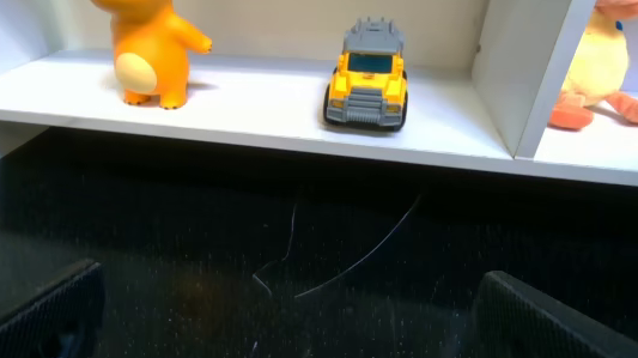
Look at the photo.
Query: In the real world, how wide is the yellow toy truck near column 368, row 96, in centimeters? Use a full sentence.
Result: A gripper closing on the yellow toy truck near column 368, row 96 needs an opening of about 5.2 centimeters.
